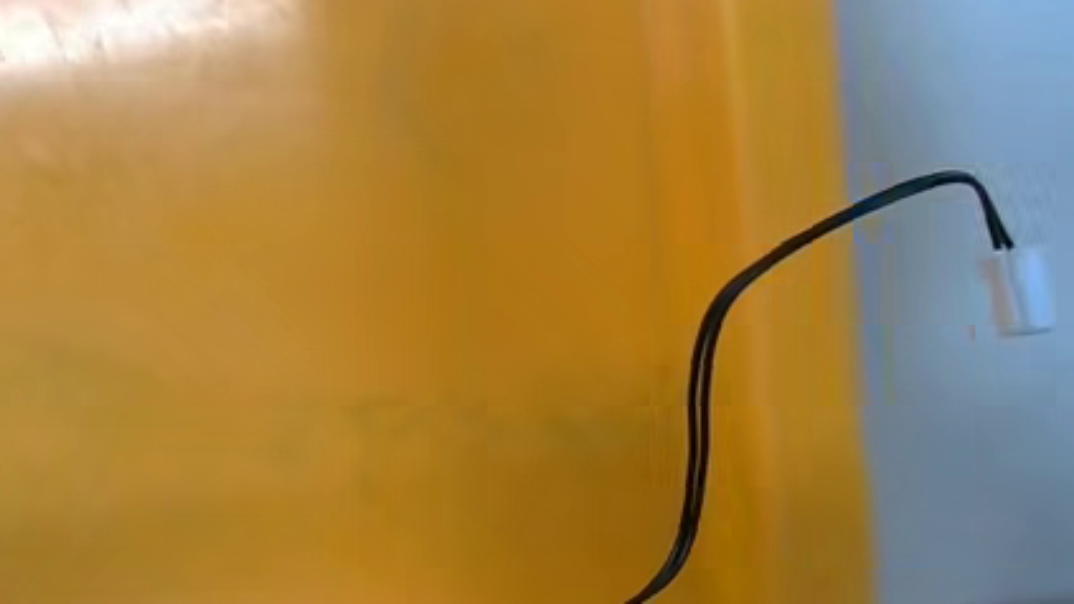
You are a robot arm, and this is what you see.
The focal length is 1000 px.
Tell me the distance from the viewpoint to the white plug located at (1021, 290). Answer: It's about 22.0 centimetres away.
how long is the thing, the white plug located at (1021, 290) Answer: around 1.9 centimetres
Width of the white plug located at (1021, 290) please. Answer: Around 1.3 centimetres, I'd say.
